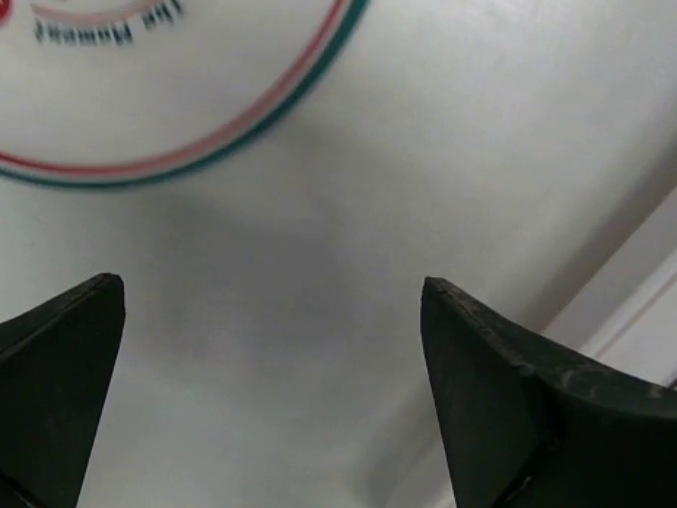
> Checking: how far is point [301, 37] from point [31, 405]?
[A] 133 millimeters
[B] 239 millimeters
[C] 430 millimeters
[A] 133 millimeters
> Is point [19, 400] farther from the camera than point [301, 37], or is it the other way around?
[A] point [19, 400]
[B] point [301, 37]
[B] point [301, 37]
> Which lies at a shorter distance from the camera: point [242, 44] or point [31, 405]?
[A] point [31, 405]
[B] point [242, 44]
[A] point [31, 405]
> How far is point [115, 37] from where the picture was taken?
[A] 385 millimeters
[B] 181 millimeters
[B] 181 millimeters
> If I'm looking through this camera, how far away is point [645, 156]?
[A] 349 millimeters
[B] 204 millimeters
[B] 204 millimeters
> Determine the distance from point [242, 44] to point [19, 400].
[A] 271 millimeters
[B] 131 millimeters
[B] 131 millimeters
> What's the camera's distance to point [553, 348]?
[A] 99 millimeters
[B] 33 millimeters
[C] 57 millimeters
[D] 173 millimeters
[A] 99 millimeters
